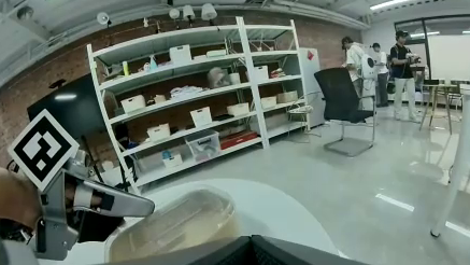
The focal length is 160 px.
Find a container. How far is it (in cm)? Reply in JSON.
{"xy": [203, 143], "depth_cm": 192.5}
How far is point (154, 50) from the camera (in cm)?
174.1
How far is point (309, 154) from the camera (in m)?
1.89
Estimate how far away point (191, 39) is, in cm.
181.6
